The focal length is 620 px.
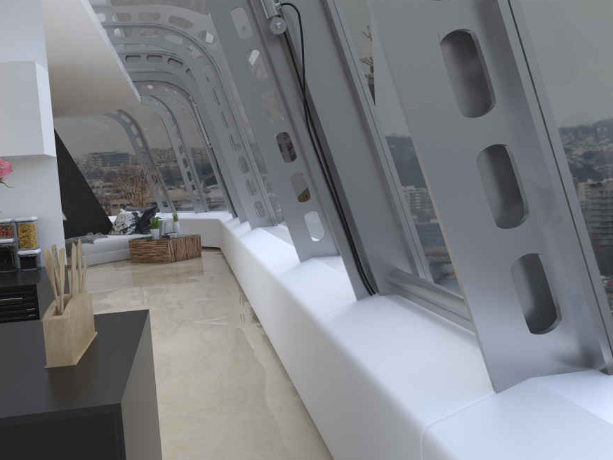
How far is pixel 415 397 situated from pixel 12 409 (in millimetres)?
1047

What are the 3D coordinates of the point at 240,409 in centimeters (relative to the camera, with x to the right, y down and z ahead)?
(-38, 103, 357)

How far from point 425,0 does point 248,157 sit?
6350 mm

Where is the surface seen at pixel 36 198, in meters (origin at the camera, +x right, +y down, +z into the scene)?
(-1.66, -0.19, 3.82)

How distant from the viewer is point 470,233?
1572 mm

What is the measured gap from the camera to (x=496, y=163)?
1661 millimetres

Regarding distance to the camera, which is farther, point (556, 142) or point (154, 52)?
point (154, 52)

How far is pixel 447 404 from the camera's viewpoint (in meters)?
1.66

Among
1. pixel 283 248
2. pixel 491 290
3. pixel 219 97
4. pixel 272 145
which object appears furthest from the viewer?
pixel 219 97

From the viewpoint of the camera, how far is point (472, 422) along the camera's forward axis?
60.1 inches

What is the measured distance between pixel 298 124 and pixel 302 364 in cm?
131

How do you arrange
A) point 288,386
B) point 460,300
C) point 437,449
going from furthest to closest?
point 288,386
point 460,300
point 437,449

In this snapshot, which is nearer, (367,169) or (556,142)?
(556,142)

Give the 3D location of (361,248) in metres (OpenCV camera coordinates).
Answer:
(0.26, 0.09, 2.93)

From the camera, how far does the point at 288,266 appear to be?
4475 millimetres

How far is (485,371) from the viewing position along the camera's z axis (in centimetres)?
176

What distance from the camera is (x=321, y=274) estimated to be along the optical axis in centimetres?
379

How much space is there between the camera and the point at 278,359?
14.8ft

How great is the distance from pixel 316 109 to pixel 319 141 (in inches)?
6.4

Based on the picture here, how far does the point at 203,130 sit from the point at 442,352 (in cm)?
907

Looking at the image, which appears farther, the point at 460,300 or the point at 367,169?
the point at 367,169

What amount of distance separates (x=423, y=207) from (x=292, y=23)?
983 mm

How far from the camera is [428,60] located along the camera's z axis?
4.99 ft
